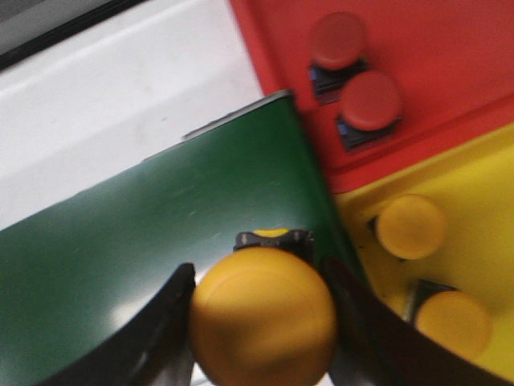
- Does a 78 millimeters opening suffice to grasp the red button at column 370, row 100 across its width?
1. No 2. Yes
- 2. Yes
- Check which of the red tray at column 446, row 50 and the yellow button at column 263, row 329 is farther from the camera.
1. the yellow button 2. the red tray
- 2. the red tray
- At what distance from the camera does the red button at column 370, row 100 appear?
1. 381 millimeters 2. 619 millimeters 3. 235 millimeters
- 3. 235 millimeters
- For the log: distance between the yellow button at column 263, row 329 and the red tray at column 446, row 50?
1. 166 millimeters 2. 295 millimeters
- 2. 295 millimeters
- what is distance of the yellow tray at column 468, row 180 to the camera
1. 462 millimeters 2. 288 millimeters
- 2. 288 millimeters
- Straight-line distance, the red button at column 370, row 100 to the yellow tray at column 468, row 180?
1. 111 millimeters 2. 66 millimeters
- 1. 111 millimeters
